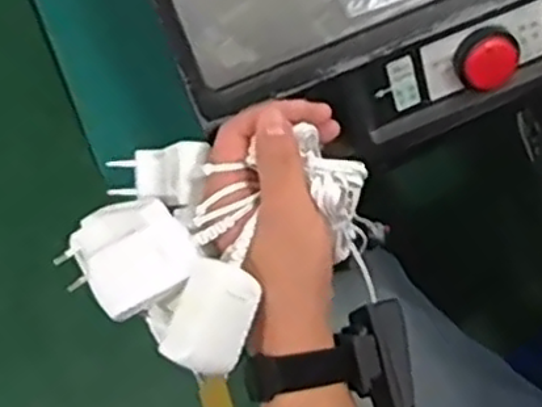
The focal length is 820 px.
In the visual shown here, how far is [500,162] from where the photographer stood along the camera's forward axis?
3.932ft

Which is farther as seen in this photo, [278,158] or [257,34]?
[257,34]

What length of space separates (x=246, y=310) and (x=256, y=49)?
0.536 feet

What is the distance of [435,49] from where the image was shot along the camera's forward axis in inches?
21.11

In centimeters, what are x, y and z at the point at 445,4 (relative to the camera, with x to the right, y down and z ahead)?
(11.1, -12.6, 51.6)

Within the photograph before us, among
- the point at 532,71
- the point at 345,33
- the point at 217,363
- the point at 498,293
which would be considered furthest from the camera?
the point at 498,293

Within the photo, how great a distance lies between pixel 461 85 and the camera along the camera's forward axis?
0.549 m

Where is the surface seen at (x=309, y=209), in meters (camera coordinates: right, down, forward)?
(0.022, 0.003, 0.471)

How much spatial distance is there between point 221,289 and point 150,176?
4.55 inches

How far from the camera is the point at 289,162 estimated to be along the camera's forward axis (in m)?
0.460

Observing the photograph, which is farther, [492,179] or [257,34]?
[492,179]

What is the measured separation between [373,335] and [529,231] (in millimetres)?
775

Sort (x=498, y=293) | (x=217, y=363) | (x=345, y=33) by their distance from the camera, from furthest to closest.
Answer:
(x=498, y=293) > (x=345, y=33) > (x=217, y=363)

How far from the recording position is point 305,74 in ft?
1.707

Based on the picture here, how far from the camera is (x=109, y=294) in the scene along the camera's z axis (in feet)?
1.517

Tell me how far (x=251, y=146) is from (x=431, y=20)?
143mm

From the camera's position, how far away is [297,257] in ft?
1.564

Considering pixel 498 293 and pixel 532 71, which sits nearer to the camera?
pixel 532 71

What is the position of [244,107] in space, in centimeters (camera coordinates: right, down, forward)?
(-1.5, -5.9, 51.7)

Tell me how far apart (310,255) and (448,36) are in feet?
0.570

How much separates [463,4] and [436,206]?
2.312ft

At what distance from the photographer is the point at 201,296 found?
0.455m

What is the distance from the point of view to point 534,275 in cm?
119.1
